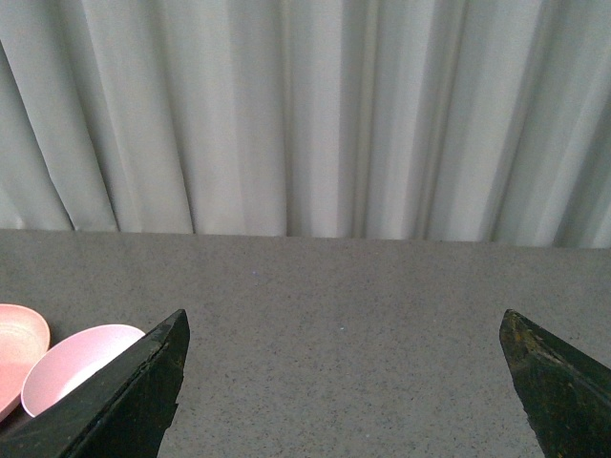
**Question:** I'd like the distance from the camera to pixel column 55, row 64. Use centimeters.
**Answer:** Approximately 55.3 centimeters

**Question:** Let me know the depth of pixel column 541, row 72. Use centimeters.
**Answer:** Approximately 57.7 centimeters

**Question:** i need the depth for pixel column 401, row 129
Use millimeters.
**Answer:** Approximately 606 millimeters

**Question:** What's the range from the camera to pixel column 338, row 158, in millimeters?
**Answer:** Approximately 618 millimeters

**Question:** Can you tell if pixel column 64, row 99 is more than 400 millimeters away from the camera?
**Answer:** Yep

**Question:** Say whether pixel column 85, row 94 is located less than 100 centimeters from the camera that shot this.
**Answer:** Yep

